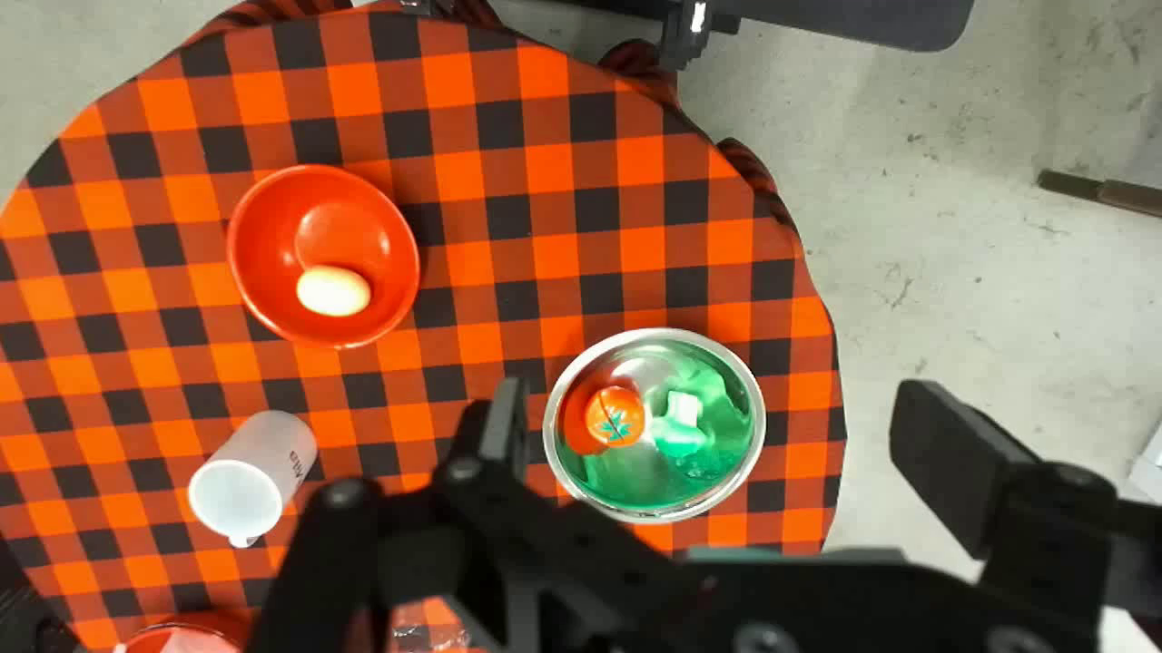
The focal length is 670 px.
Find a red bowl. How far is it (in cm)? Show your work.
Pixel: (340, 227)
Endpoints: (306, 342), (341, 168)
Size in the image = sqrt((341 - 306)^2 + (342 - 168)^2) = 177 px
Real size: about 16.0 cm
Distance = focal length * real size / size in the image = 670 * 16.0 / 177 = 60.6 cm
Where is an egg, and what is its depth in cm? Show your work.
Pixel: (334, 292)
Endpoints: (296, 291), (369, 291)
Size in the image = 369 - 296 = 73 px
Real size: about 6.3 cm
Distance = focal length * real size / size in the image = 670 * 6.3 / 73 = 57.8 cm
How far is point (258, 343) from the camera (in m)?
0.651
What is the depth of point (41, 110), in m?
1.243
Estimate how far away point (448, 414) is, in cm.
67.6
